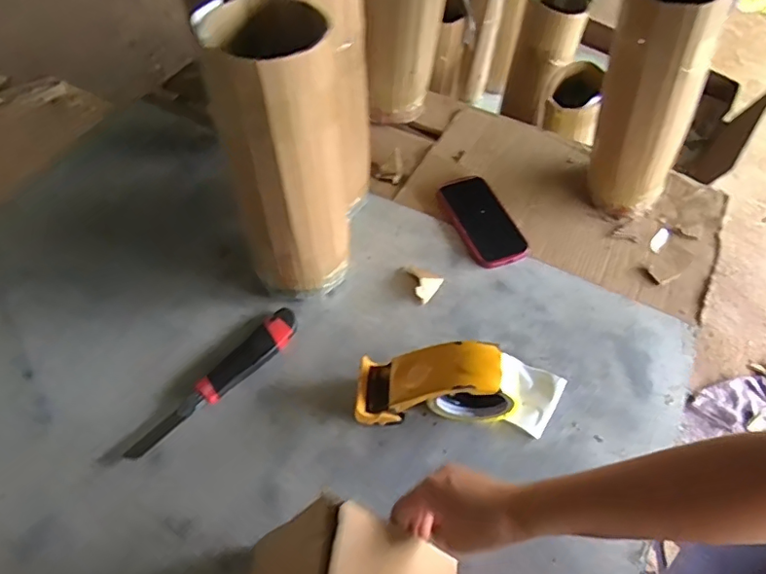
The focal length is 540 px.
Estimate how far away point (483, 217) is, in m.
0.764
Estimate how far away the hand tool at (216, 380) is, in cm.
61.0
